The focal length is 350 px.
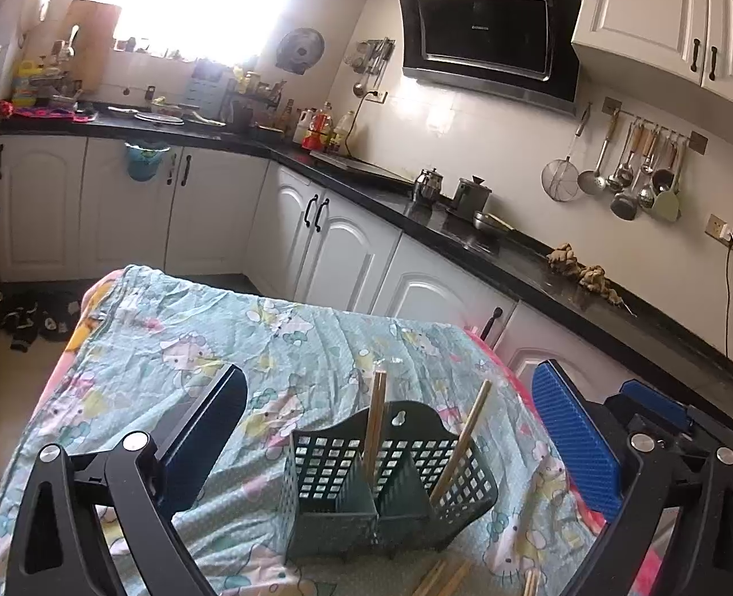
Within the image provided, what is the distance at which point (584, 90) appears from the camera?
0.99 metres

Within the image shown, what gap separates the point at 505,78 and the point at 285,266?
119.0 centimetres

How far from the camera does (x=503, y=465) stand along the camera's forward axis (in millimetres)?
446

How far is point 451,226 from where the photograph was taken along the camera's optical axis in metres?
1.05

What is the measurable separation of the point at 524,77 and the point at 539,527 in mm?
1399

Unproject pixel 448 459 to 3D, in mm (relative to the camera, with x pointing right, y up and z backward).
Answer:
(81, -165, -325)

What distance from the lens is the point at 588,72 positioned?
89.0 cm

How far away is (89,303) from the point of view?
449mm

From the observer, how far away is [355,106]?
1814mm

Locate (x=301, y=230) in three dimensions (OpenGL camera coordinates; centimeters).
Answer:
(-25.4, 26.0, -132.9)

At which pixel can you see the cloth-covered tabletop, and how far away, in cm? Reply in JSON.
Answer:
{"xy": [157, 367], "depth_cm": 40.2}

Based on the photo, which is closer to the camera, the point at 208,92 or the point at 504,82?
the point at 504,82

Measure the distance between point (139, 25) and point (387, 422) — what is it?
6.615ft

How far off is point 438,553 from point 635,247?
3.841 feet

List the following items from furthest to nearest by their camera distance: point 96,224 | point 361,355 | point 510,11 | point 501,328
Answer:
point 96,224
point 510,11
point 501,328
point 361,355

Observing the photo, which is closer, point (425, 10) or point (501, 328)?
point (501, 328)

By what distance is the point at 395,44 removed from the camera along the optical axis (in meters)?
1.59

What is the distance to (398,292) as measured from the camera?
3.343ft

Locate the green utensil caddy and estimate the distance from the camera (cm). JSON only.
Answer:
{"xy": [385, 487], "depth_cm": 31.4}
